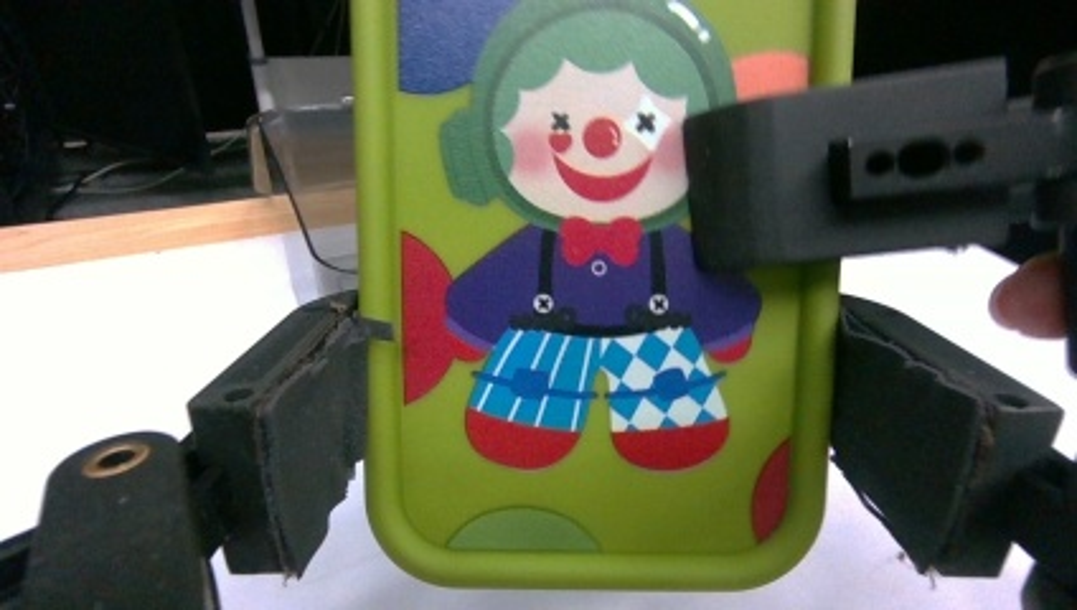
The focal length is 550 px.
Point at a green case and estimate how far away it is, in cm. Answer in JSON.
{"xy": [600, 379], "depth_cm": 9.4}
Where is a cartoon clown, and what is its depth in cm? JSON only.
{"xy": [603, 326], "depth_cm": 9.2}
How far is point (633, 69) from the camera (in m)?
0.09
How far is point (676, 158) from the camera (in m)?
0.09
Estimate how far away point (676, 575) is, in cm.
9.6
